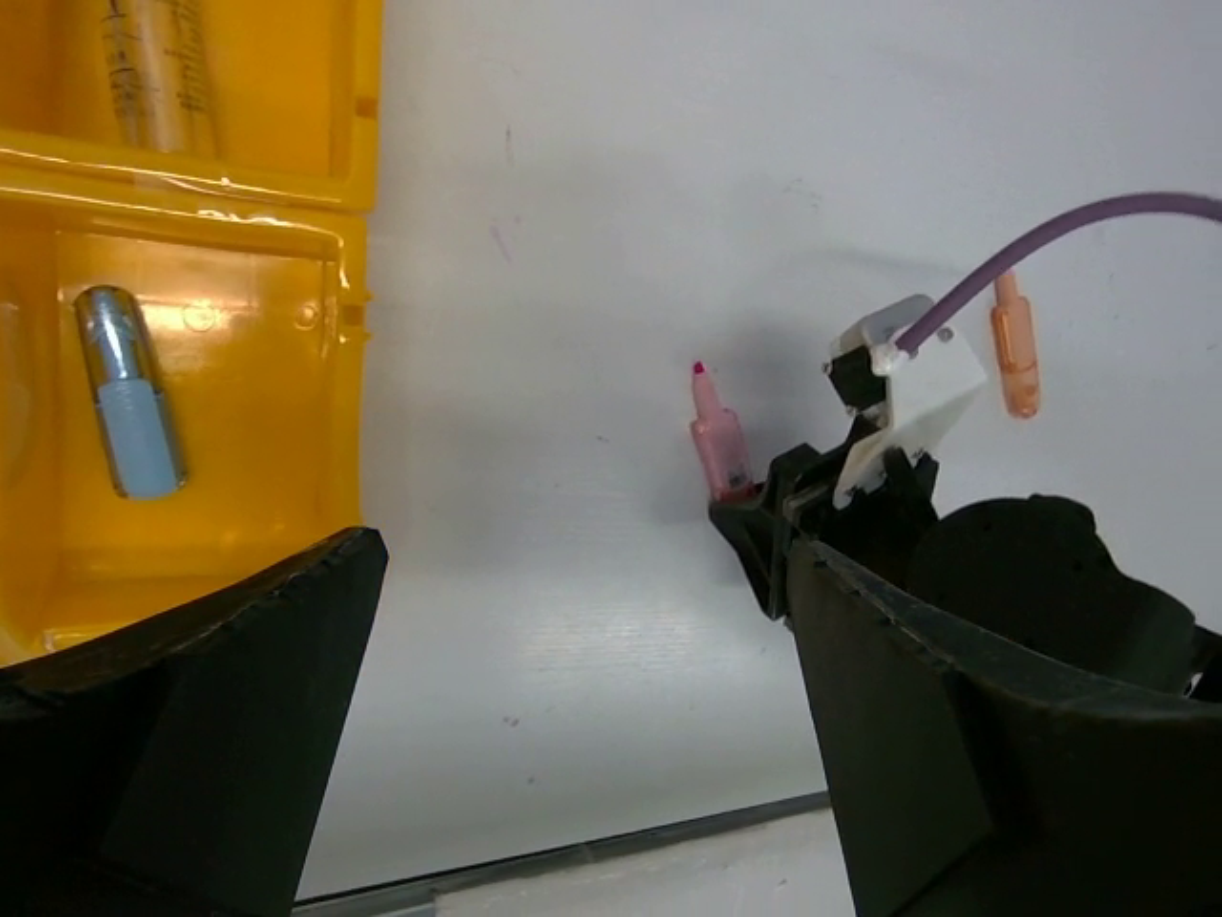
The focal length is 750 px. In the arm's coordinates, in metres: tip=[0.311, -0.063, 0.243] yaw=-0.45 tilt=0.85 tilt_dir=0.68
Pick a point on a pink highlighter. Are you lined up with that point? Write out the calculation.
Pink highlighter: pixel (718, 438)
Where the gripper would land if it went straight down: (390, 441)
Gap right in the picture ≈ 0.178 m
Gap up in the picture ≈ -0.004 m
Picture right, in the arm's axes = (cos(yaw), sin(yaw)) = (cos(-0.45), sin(-0.45)) = (0.900, -0.435)
Picture up, in the arm's axes = (-sin(yaw), cos(yaw)) = (0.435, 0.900)
Move = gap right × picture right + gap up × picture up = 0.178 × (0.900, -0.435) + (-0.004) × (0.435, 0.900) = (0.158, -0.081) m
Goal = tip + move = (0.311, -0.063) + (0.158, -0.081) = (0.469, -0.144) m
Length of the move = √(0.158² + (-0.081)²) = 0.178 m
Lined up (within 0.02 m)? 0.178 ≥ 0.02, so no
